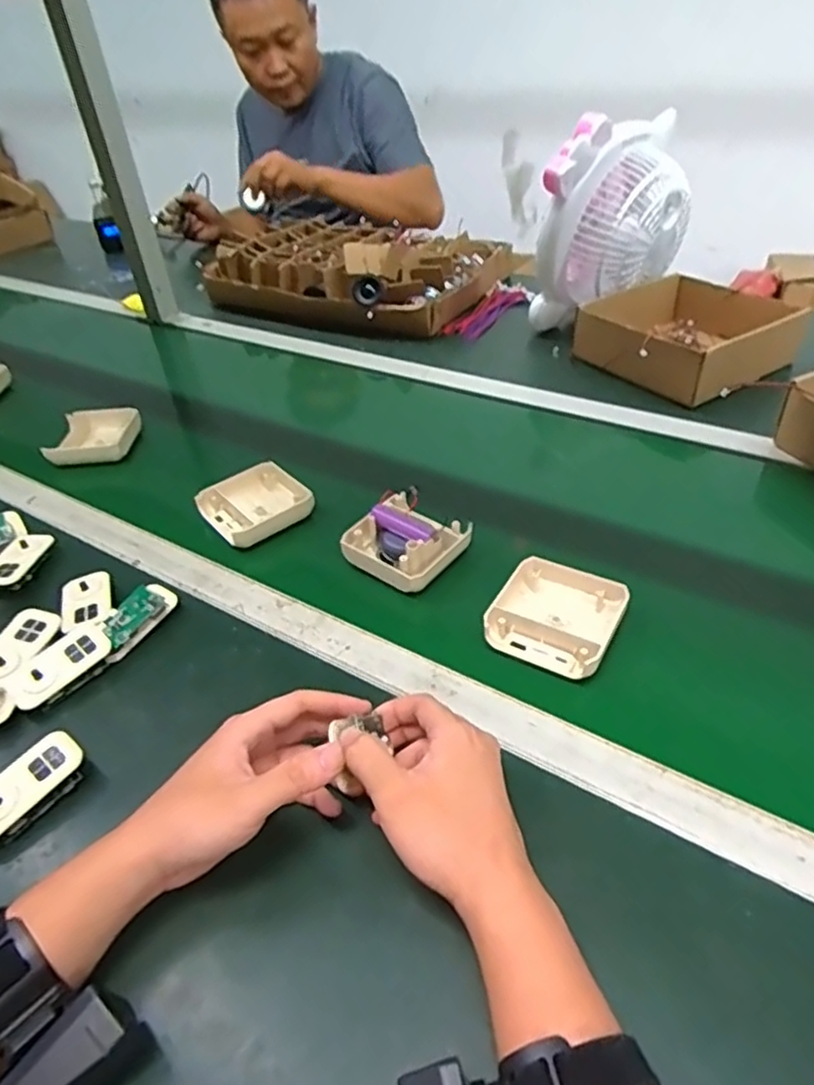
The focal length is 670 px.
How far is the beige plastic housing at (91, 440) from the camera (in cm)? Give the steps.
Opposite edges: (40, 449), (136, 441)
Real size ≈ 11.6 cm
Apparent size = √((136 - 40)² + (449 - 441)²) = 96 px
Distance from the camera = focal length × real size / apparent size = 670 × 11.6 / 96 = 81.0 cm
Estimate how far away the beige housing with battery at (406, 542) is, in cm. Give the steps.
Opposite edges: (361, 518), (450, 565)
Real size ≈ 9.0 cm
Apparent size = √((450 - 361)² + (565 - 518)²) = 101 px
Distance from the camera = focal length × real size / apparent size = 670 × 9.0 / 101 = 59.7 cm
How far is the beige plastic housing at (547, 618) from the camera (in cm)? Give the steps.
Opposite edges: (497, 594), (612, 639)
Real size ≈ 9.8 cm
Apparent size = √((612 - 497)² + (639 - 594)²) = 123 px
Distance from the camera = focal length × real size / apparent size = 670 × 9.8 / 123 = 53.4 cm
